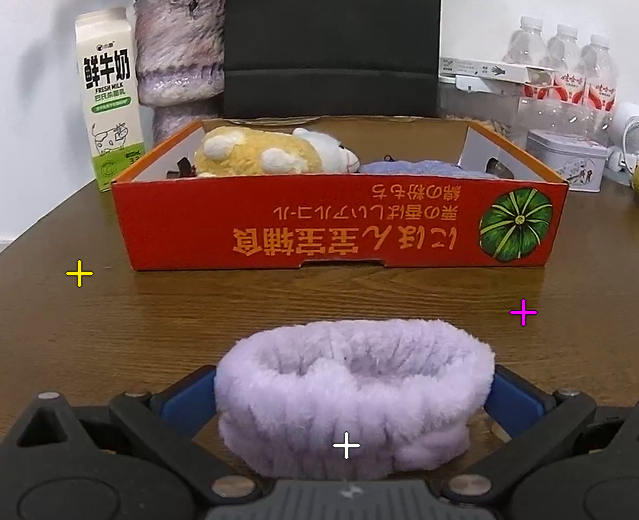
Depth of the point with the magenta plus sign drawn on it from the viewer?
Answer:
235 mm.
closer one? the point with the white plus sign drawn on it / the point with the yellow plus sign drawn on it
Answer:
The point with the white plus sign drawn on it.
